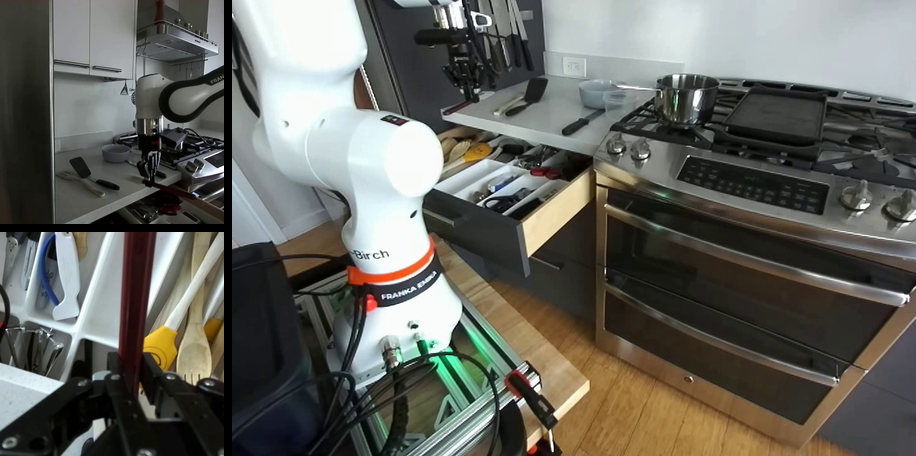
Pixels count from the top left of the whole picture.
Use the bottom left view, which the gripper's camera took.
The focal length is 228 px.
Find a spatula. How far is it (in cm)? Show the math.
Pixel: (137, 294)
Endpoints: (120, 313), (146, 314)
Apparent span = √((146 − 120)² + (314 − 313)²) = 26 px
True span ≈ 1.6 cm
Depth = focal length × true span / apparent span = 228 × 1.6 / 26 = 14.0 cm
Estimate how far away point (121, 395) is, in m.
0.104
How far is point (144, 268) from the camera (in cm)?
13.0
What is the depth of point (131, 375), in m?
0.161
